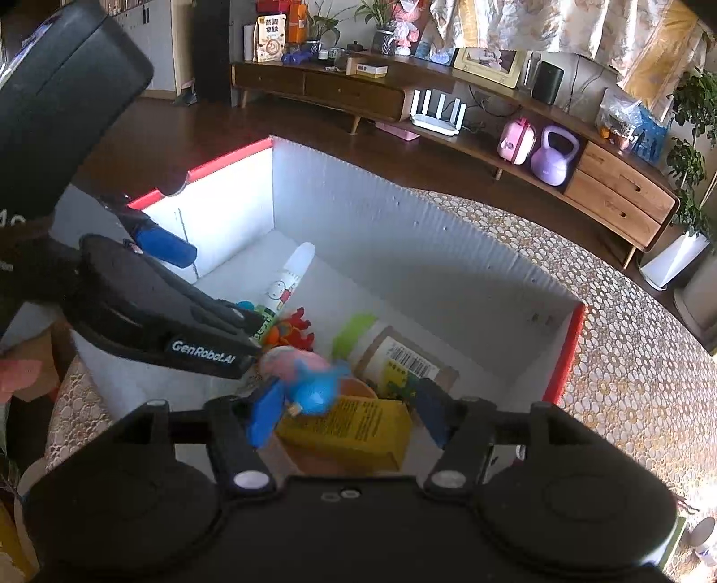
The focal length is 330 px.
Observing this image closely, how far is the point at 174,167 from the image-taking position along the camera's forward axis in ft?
4.577

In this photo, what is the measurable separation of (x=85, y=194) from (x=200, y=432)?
0.444 ft

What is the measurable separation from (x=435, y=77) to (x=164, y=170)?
4.601 feet

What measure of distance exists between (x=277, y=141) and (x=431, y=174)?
136.4cm

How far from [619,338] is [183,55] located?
9.627 ft

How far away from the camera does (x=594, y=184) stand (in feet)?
3.569

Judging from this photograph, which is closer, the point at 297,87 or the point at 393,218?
the point at 393,218

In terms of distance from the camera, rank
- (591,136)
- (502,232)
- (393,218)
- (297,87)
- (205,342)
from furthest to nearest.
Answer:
1. (297,87)
2. (591,136)
3. (502,232)
4. (393,218)
5. (205,342)

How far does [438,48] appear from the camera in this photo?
1.267 meters

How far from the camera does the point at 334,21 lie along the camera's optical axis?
56.59 inches

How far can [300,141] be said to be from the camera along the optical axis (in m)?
1.571

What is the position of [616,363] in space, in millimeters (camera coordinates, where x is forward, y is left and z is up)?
(276, -288, -63)

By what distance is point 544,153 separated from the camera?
1.172 metres

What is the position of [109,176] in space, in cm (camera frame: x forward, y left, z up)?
(135.4, 131.8, 70.5)

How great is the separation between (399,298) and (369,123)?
70.44 inches

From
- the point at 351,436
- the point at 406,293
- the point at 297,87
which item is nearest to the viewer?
the point at 351,436

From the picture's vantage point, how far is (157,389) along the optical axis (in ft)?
0.719

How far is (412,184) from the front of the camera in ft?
4.584

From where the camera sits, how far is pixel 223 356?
128mm

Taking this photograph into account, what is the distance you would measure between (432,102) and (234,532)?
1786mm

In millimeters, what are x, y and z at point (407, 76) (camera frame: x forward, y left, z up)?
(1348, -269, 1126)

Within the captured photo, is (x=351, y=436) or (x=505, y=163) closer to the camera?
(x=351, y=436)

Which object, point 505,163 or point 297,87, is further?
point 297,87
